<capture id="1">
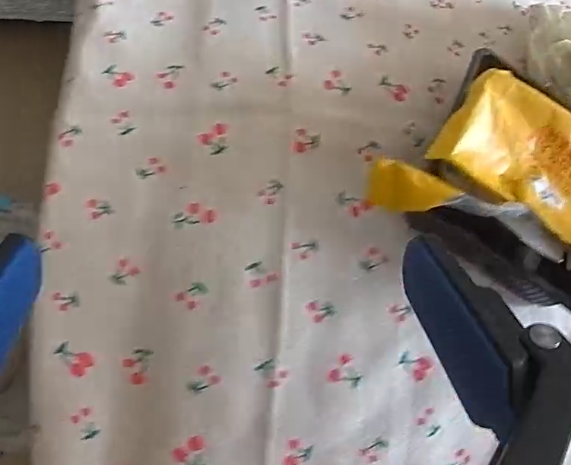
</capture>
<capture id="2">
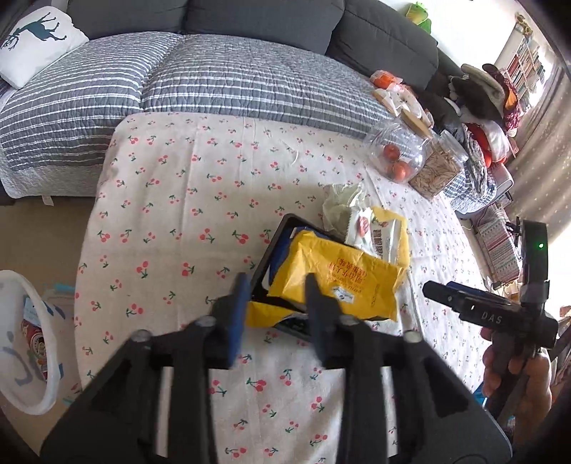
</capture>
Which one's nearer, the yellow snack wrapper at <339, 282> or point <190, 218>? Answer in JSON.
{"answer": "yellow snack wrapper at <339, 282>"}
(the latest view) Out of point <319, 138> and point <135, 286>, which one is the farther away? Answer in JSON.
{"answer": "point <319, 138>"}
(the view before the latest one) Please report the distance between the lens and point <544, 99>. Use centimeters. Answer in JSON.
{"answer_cm": 20}
